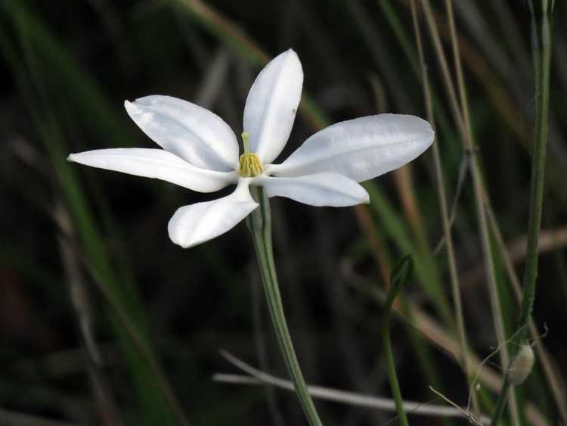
(1) Guess how far the white flower at (x=265, y=138) is from the lens.
Solution: Roughly 202 mm.
(2) What's the camera depth reading for the flower petal at (x=154, y=166)?
Solution: Roughly 179 mm.
(3) Calculate the distance from the white flower at (x=265, y=138) to the flower petal at (x=154, y=166).
Solution: Roughly 29 mm.
(4) What depth does the camera see the spot at pixel (x=312, y=191) at?
Solution: Roughly 173 mm.
